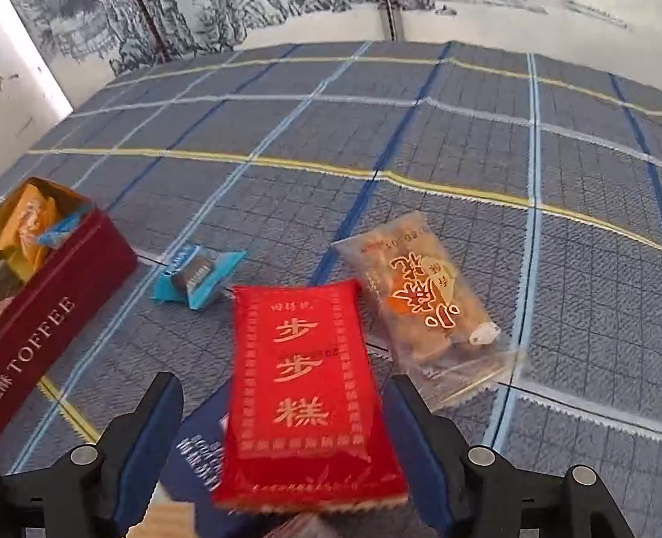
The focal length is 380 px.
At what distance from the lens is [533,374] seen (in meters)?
0.144

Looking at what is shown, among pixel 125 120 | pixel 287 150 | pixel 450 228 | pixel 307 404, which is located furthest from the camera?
pixel 125 120

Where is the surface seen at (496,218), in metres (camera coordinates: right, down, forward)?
(0.096, -0.029, 0.203)

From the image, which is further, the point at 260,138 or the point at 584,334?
the point at 260,138

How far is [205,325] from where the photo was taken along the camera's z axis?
19.0cm

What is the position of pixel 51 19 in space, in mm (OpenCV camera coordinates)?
(-701, -677, 636)

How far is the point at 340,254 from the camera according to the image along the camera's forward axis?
20.1 centimetres

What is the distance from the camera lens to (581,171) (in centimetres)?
21.8

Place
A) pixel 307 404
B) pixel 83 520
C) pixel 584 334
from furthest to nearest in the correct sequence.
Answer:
pixel 584 334 > pixel 307 404 > pixel 83 520

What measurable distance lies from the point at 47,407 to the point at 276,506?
164 mm

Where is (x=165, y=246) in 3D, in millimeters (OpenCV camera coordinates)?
(-110, -16, 237)

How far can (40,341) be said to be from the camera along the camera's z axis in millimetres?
176

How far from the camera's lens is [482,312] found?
5.92 inches

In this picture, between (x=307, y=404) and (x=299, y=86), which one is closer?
(x=307, y=404)

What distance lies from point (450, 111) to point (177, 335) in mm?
263

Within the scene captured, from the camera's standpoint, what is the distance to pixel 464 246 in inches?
7.65

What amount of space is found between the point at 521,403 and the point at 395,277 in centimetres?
7.9

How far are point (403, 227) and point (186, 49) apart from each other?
740 millimetres

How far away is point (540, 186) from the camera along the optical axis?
215 millimetres

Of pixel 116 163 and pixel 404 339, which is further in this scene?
pixel 116 163

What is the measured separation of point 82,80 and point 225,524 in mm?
1136

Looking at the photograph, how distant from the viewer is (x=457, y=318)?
15.1 cm

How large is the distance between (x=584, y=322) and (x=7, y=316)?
301 millimetres
